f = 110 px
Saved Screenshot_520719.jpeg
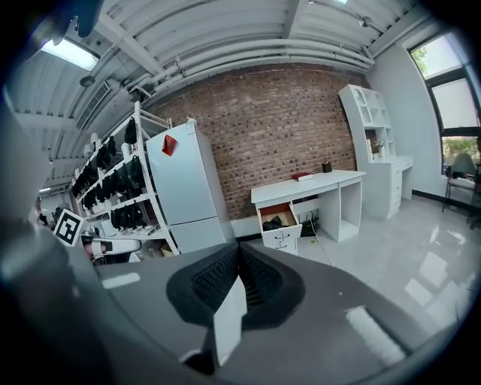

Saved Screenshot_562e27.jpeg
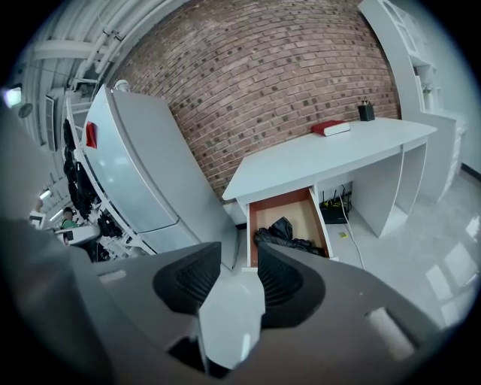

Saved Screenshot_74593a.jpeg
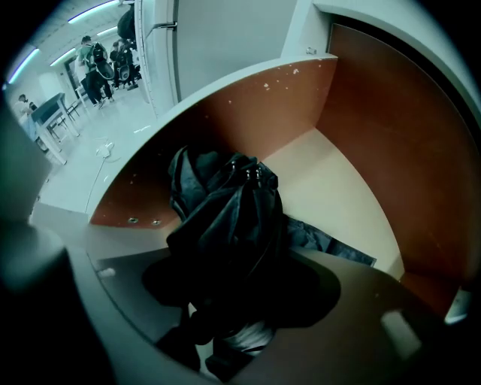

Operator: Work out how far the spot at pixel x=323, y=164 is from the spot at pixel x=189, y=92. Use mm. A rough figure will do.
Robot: 428 millimeters
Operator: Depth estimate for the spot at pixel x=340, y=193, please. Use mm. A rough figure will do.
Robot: 124 millimeters
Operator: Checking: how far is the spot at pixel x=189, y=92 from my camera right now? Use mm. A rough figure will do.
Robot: 285 millimeters
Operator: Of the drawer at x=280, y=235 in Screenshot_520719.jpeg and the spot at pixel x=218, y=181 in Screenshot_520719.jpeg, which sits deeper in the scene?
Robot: the spot at pixel x=218, y=181 in Screenshot_520719.jpeg
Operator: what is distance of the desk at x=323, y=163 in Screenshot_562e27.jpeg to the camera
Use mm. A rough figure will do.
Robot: 348 millimeters
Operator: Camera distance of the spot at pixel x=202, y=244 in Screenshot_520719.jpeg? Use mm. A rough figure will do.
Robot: 1001 millimeters
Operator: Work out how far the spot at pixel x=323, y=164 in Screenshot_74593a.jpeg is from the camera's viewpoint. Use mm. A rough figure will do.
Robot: 137 millimeters
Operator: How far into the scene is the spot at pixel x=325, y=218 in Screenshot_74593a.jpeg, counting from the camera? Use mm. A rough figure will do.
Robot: 121 millimeters
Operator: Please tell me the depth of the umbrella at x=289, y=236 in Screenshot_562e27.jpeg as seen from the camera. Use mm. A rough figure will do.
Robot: 422 millimeters
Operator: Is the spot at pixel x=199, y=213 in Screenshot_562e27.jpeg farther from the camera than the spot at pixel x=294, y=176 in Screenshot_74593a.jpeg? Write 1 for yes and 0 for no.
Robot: 1
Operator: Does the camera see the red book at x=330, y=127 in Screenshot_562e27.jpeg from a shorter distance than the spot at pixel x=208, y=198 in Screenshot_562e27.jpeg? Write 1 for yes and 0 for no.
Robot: 1
